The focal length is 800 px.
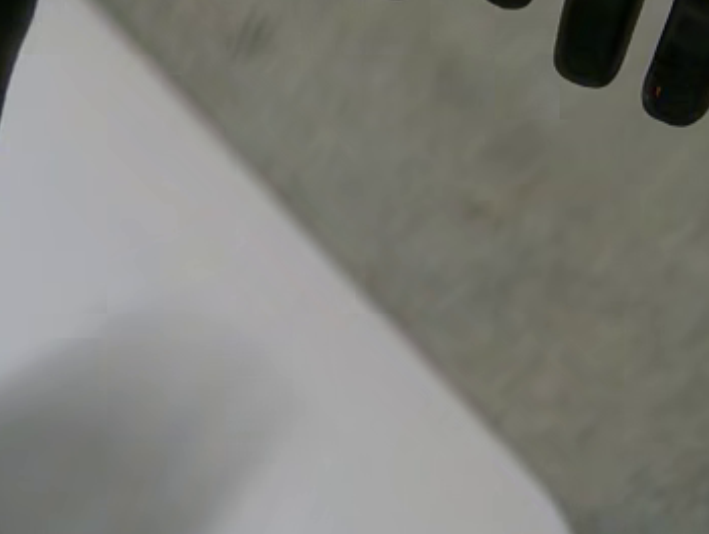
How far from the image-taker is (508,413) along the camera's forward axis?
0.613 metres

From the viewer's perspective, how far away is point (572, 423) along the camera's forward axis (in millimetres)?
604

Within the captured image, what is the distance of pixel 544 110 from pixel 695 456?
0.281 m

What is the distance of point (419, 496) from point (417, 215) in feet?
0.686

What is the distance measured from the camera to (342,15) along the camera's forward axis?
558mm

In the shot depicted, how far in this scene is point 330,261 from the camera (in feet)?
1.993

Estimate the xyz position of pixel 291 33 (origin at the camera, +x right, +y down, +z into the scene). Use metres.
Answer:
(-0.045, -0.167, 0.571)

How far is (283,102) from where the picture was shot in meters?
0.586

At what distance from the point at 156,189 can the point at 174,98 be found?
121 mm

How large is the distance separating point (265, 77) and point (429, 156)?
5.24 inches

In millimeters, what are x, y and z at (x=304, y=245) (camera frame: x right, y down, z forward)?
(-37, -16, 592)

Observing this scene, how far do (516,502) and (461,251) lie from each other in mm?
185

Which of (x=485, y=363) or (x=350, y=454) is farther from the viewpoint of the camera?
(x=485, y=363)

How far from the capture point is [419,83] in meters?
0.560

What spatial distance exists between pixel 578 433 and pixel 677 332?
0.353ft

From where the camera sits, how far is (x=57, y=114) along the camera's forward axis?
1.534 ft

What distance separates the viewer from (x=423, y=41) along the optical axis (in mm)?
551

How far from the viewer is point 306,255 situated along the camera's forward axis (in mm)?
585

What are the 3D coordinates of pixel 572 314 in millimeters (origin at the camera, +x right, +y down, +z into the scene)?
(159, 35, 580)
